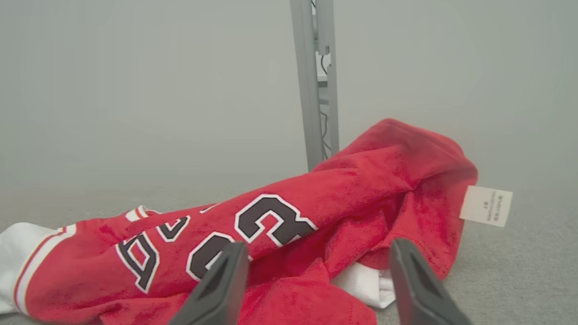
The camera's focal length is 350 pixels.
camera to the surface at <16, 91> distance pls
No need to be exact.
847 mm
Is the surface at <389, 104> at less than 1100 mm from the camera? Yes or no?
yes
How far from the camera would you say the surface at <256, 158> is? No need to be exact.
782 mm
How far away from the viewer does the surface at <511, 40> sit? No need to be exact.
587 mm
